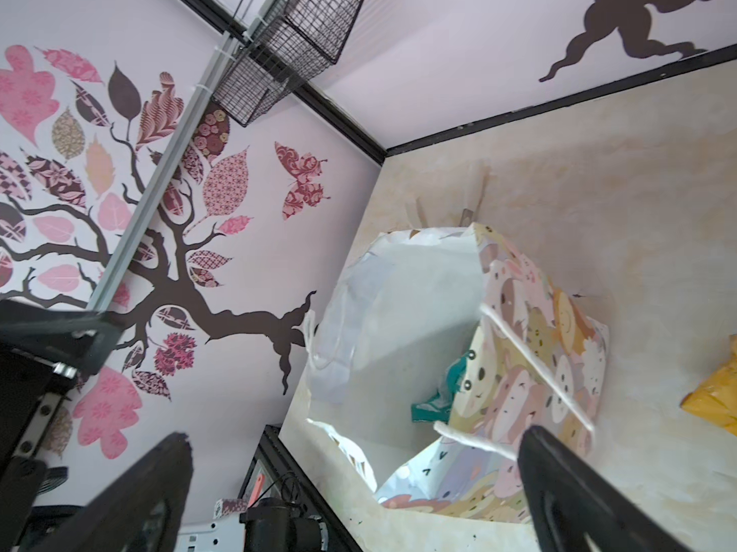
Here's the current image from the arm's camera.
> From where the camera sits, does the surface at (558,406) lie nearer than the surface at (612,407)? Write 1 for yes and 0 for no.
1
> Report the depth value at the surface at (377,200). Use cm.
85.8
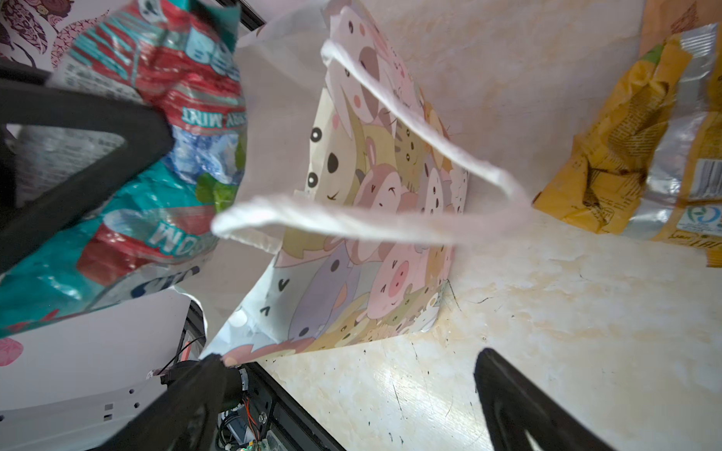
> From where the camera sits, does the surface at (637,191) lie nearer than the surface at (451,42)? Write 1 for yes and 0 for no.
1
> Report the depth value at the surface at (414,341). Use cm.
32.4
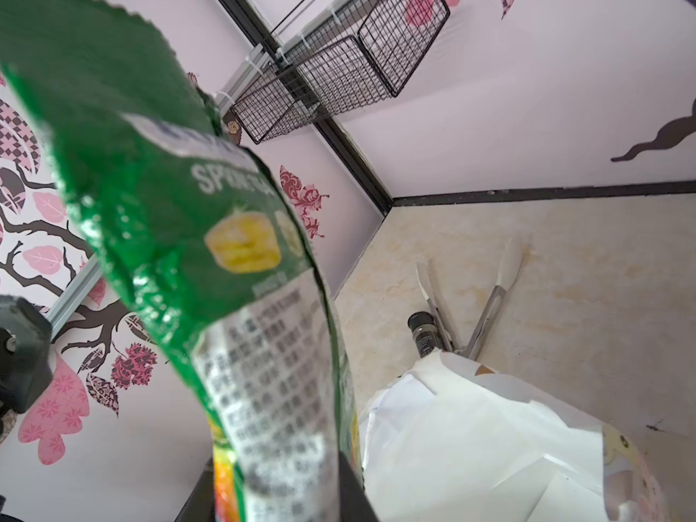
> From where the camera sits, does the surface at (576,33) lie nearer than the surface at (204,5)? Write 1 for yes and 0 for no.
1
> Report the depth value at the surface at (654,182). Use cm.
60.0
